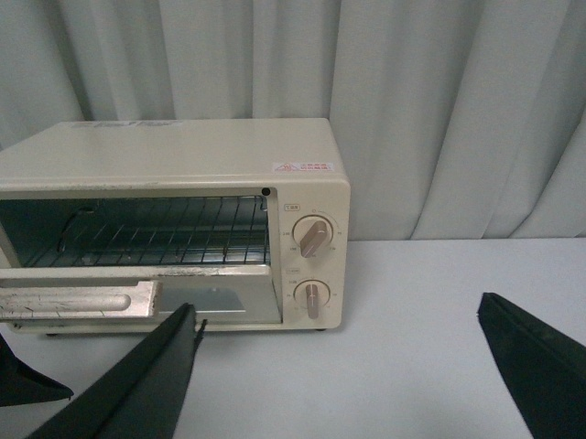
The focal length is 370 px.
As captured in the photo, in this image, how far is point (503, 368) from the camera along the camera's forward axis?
90 mm

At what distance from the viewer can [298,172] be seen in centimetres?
32.2

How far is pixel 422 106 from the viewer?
0.478 m

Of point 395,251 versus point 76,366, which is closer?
point 76,366

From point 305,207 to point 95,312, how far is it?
181 millimetres

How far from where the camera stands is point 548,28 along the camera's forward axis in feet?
1.324

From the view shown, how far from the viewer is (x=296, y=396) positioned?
1.208 feet

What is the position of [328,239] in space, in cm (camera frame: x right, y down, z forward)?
(3.2, 1.4, 33.7)

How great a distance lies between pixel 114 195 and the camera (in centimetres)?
31.4

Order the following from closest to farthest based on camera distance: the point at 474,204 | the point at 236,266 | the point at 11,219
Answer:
the point at 236,266 → the point at 11,219 → the point at 474,204

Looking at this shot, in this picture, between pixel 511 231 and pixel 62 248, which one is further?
pixel 511 231

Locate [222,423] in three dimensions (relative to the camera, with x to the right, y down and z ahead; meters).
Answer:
(-0.067, 0.190, 0.343)

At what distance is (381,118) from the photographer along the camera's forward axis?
0.481 metres

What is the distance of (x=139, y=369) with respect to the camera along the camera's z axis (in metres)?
0.072

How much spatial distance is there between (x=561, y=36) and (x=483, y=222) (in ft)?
0.876

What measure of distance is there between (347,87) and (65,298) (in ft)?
1.235

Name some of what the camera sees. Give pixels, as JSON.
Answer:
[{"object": "oven", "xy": [184, 160]}]

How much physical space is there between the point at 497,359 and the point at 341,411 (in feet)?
0.994
